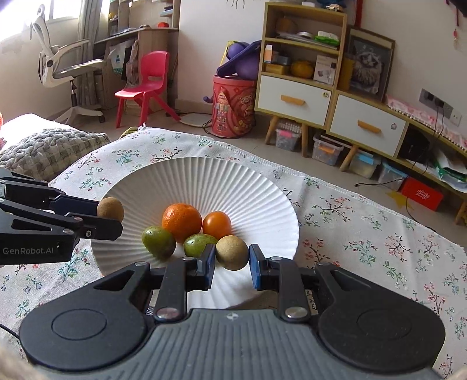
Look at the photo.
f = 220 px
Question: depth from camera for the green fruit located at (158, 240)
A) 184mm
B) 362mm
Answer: A

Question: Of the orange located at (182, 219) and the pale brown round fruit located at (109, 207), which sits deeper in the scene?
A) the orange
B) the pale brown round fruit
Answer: A

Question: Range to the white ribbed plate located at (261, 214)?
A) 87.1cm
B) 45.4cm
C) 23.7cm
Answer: C

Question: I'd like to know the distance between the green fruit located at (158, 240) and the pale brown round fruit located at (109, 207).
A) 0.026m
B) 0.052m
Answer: B

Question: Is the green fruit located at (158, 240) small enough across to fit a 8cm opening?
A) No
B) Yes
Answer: B

